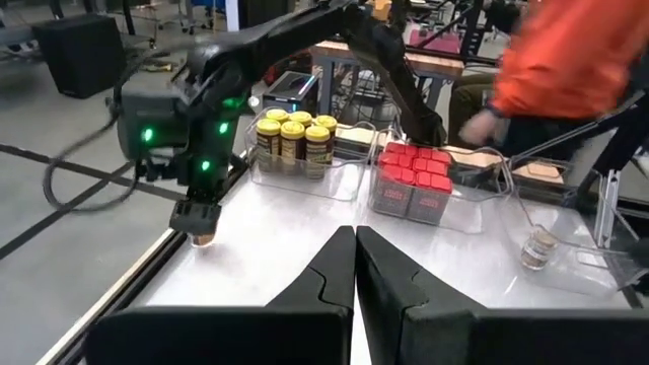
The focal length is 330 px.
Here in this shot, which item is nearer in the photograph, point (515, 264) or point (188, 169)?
point (188, 169)

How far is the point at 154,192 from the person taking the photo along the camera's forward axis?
75.98 inches

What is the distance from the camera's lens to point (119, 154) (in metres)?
2.22

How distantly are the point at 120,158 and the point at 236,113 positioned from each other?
86.20 inches

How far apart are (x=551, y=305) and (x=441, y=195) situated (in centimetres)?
23.5

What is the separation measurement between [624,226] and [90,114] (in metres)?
3.27

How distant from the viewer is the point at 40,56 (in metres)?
2.89

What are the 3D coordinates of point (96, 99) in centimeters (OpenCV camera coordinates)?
(-202.0, -75.1, 285.9)

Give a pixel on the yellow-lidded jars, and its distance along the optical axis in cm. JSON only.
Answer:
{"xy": [294, 142], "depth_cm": 65.8}

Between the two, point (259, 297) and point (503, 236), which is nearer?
point (259, 297)

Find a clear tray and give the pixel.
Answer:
[346, 177]

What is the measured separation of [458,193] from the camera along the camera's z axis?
71.1 centimetres

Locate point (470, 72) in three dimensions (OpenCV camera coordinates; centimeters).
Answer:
(76.0, -59.7, 173.0)

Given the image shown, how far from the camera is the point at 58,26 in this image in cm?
253.5

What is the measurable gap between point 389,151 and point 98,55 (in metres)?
3.25

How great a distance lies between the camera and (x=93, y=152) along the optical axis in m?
2.21

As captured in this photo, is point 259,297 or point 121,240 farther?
point 121,240

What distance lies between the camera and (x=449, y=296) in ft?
0.20

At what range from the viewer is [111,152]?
2.22 m
